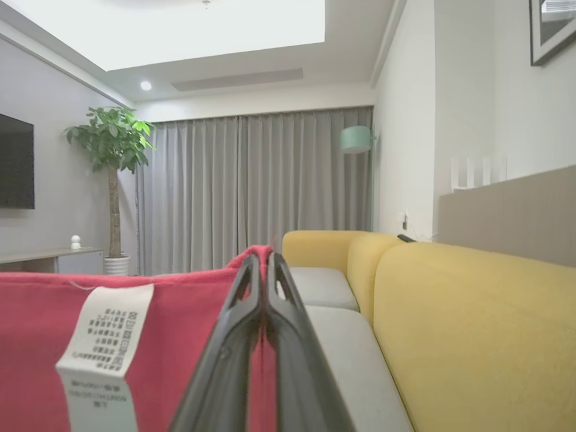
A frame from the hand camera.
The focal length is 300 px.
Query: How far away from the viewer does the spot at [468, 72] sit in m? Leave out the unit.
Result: 1.49
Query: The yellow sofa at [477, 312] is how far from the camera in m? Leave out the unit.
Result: 0.47
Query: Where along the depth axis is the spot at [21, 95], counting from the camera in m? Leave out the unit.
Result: 2.20
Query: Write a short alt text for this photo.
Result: A gripper holds up a red cloth with a white label in a living room with a yellow sofa, grey curtains and a potted plant.
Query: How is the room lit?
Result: It is brightly lit from the ceiling, with part of the ceiling washed out to white.
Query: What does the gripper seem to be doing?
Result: It seems to be picking up or handling a piece of red fabric by its edge.
